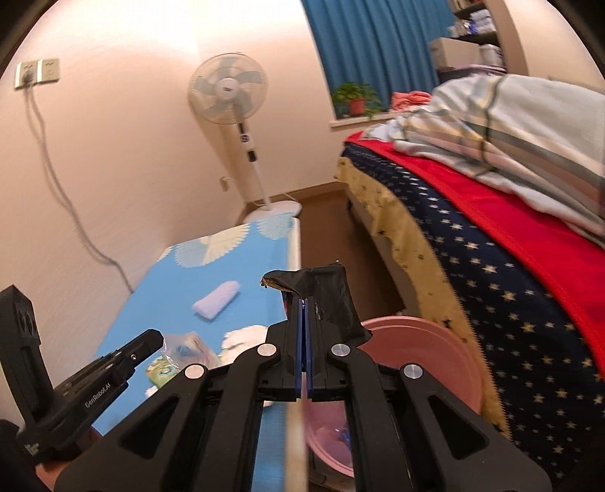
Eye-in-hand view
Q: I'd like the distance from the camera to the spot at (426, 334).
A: Approx. 30.8 cm.
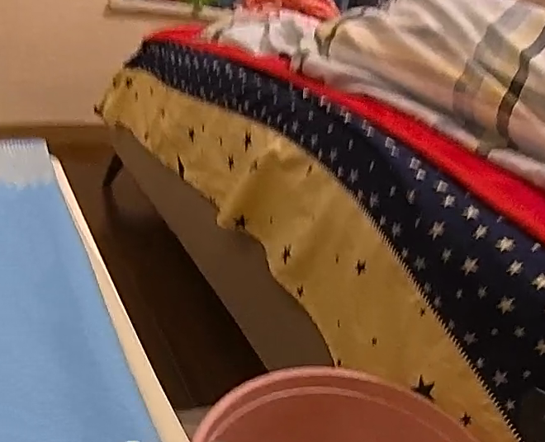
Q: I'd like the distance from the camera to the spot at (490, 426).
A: Approx. 34.0 cm.
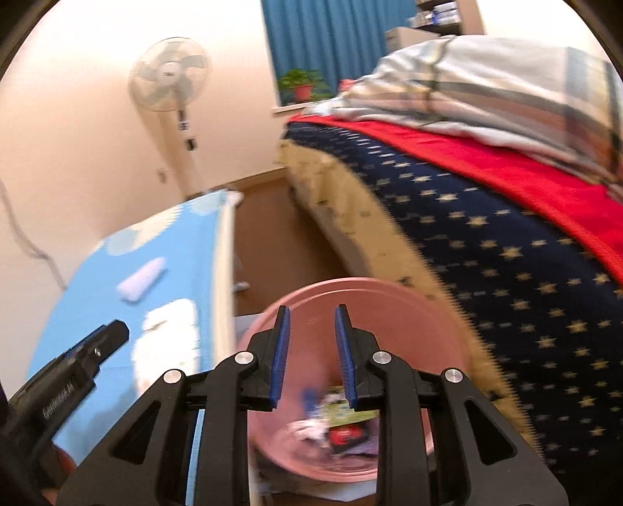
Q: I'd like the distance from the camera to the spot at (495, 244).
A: Approx. 14.6 cm.
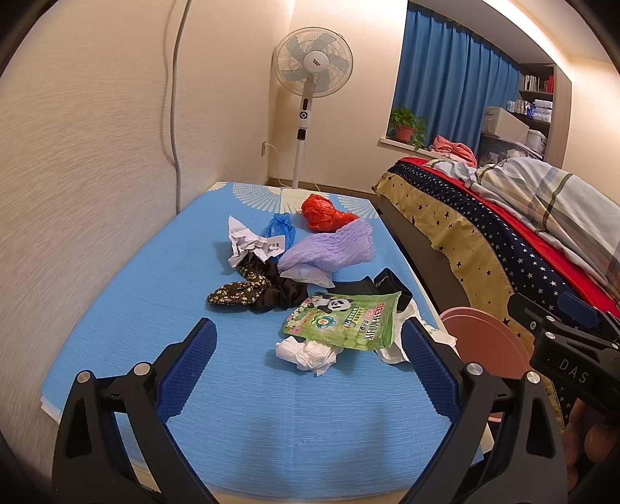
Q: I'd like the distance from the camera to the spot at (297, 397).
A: Approx. 19.3 cm.
